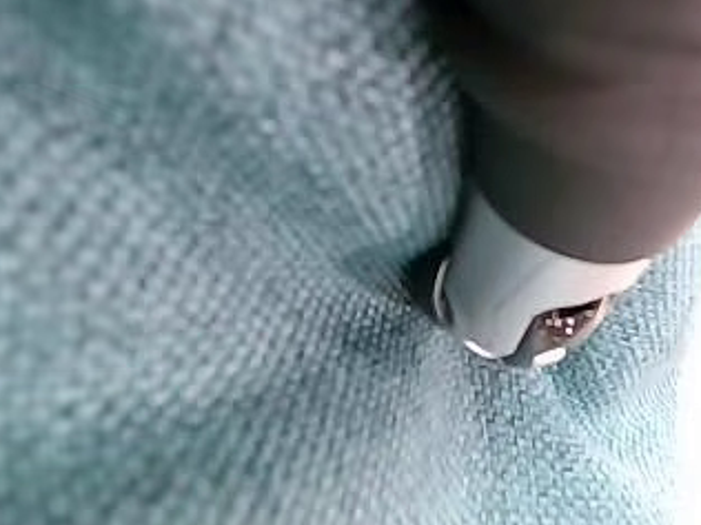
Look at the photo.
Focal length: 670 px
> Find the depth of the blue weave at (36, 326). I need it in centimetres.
about 7.5 cm
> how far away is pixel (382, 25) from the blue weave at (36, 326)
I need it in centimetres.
about 5.2 cm
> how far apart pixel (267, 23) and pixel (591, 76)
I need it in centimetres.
about 3.8 cm
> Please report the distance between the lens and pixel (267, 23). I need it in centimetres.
about 7.8 cm
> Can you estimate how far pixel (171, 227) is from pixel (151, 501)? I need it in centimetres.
about 3.1 cm
